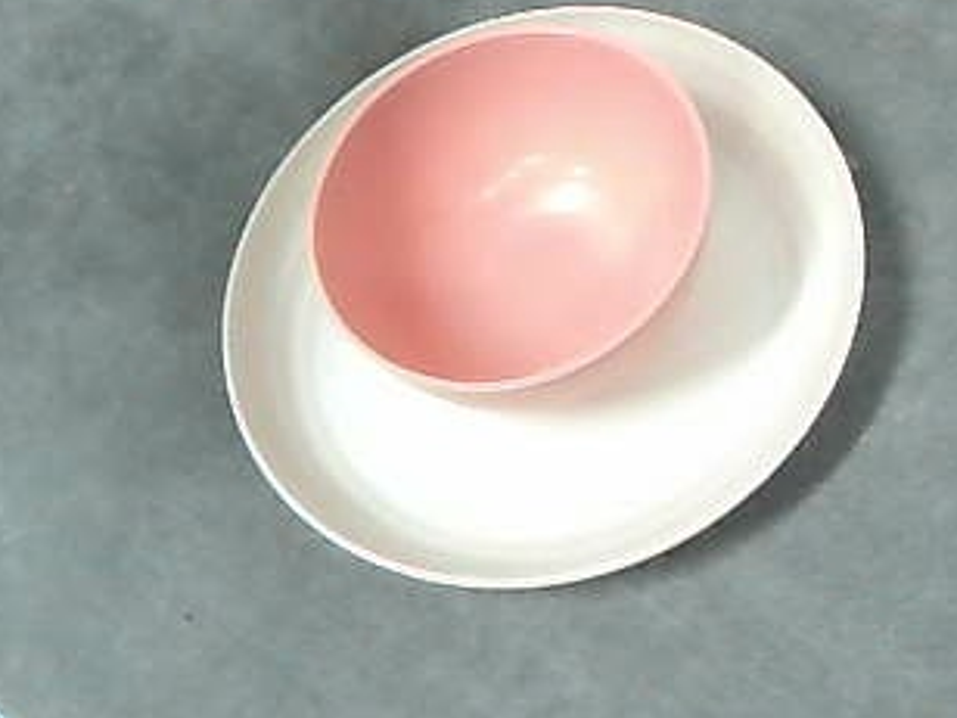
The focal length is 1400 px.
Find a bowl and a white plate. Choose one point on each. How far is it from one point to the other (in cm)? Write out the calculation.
Bowl: at (514, 197), depth ≈ 45.7 cm
White plate: at (560, 483), depth ≈ 42.4 cm
Offset in the image plane ≈ 9.5 cm
Depth offset = 45.7 - 42.4 = 3.3 cm
Straight-line distance = √(offset in the image plane² + depth offset²) = √(9.5² + 3.3²) = 10.1 cm
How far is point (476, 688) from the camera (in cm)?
41.4
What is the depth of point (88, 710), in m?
0.444
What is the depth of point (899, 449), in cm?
40.7
